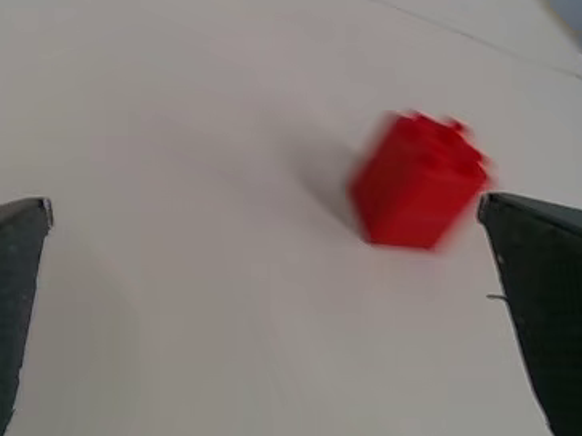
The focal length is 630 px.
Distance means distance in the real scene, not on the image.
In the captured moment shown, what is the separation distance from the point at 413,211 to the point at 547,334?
0.450ft

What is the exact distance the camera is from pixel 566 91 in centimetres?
43.6

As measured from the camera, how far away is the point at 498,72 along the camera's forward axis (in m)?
0.413

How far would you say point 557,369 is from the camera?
8.4cm

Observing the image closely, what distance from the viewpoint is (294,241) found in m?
0.210

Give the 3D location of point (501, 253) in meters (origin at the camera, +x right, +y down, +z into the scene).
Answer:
(0.032, 0.005, 0.099)

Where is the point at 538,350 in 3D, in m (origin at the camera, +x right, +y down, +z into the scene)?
(0.033, 0.018, 0.089)

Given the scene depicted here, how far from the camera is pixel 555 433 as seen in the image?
85 mm

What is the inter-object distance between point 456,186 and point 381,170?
27 millimetres

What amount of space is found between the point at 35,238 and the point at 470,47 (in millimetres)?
383

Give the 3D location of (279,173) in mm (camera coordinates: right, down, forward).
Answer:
(-5, -17, 235)

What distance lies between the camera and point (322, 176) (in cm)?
24.3

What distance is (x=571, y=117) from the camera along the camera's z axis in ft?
1.339

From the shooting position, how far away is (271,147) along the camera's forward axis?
24.4 cm

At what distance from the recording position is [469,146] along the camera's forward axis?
0.224m
